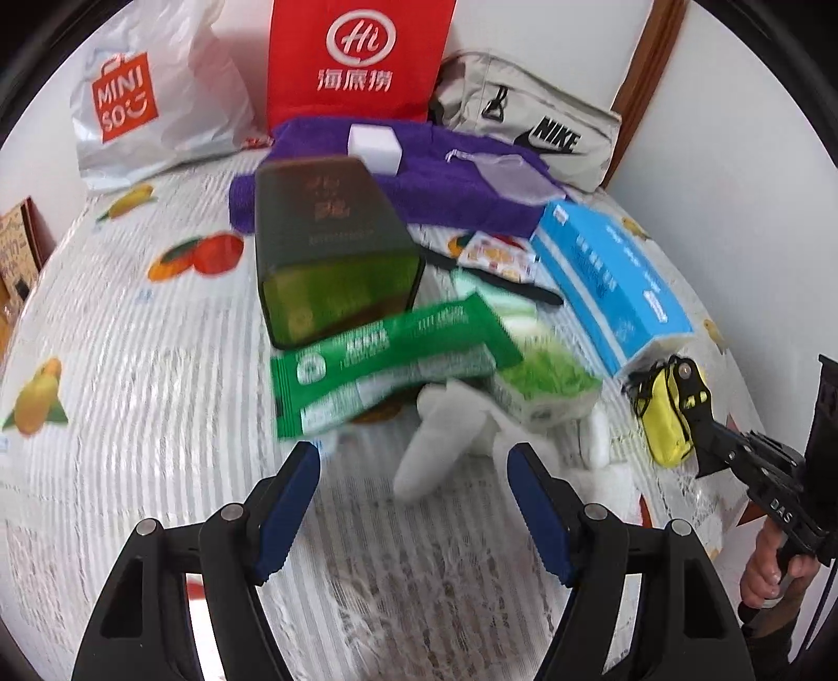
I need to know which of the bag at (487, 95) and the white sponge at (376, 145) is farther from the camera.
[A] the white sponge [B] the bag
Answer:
[B] the bag
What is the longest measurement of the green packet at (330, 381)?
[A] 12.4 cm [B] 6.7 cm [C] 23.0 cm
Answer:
[A] 12.4 cm
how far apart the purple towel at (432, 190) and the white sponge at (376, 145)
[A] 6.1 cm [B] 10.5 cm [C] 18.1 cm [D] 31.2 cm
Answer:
[B] 10.5 cm
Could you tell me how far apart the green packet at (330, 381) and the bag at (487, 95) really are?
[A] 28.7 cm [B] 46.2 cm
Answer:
[B] 46.2 cm
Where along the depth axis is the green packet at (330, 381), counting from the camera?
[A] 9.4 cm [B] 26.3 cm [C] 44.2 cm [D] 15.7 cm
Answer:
[D] 15.7 cm
